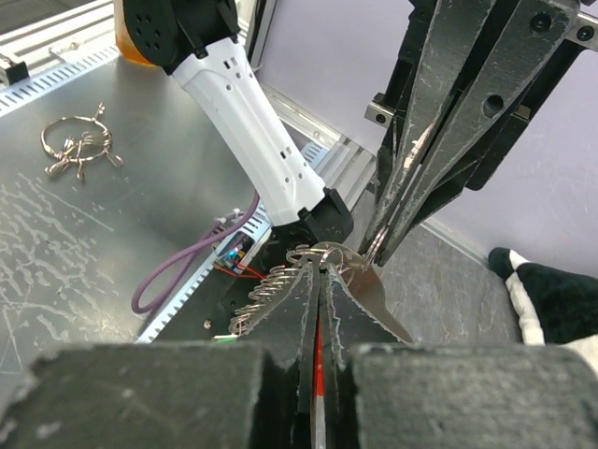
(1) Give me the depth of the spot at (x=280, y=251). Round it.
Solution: It's 19 in away.
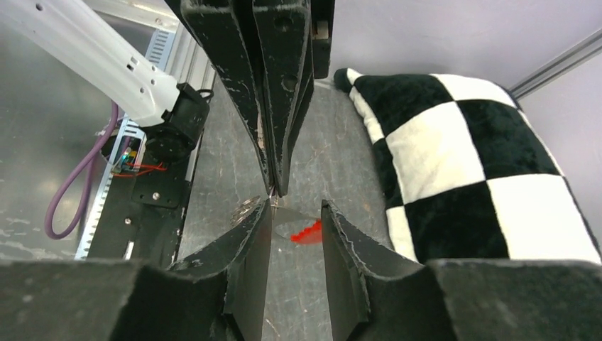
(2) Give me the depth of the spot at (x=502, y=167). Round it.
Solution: It's 19 in away.
